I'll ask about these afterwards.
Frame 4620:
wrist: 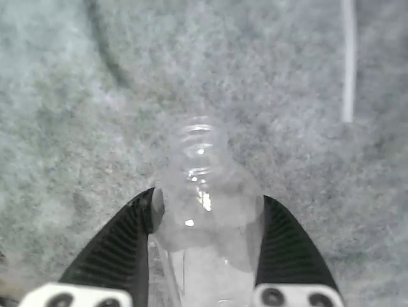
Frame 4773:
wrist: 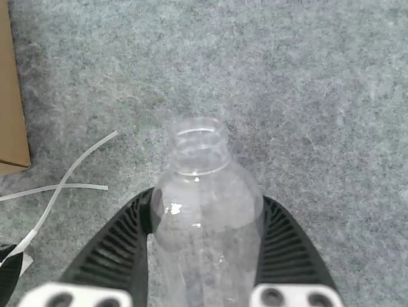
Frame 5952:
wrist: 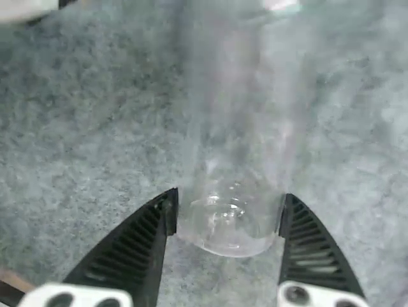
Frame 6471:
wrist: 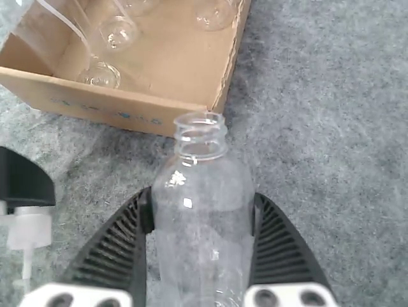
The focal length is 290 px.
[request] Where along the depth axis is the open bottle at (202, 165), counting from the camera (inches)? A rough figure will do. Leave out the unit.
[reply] 5
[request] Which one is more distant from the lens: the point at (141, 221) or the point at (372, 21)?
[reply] point at (372, 21)
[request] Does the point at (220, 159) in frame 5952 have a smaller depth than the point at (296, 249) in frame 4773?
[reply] no
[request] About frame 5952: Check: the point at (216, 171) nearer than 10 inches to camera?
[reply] yes
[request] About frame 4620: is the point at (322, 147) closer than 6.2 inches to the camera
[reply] yes
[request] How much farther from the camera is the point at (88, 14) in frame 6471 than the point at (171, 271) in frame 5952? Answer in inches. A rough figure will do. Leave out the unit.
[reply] 4
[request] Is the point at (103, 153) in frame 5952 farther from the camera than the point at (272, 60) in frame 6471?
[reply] no
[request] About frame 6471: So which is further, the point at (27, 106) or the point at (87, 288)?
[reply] point at (27, 106)
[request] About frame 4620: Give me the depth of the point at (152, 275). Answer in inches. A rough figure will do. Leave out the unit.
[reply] 6
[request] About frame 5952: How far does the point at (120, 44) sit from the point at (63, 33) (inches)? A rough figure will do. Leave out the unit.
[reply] 1
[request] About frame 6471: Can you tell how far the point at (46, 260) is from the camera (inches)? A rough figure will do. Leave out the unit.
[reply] 8
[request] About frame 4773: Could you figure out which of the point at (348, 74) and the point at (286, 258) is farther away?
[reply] point at (348, 74)
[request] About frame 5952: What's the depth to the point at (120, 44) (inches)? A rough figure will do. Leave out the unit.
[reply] 5
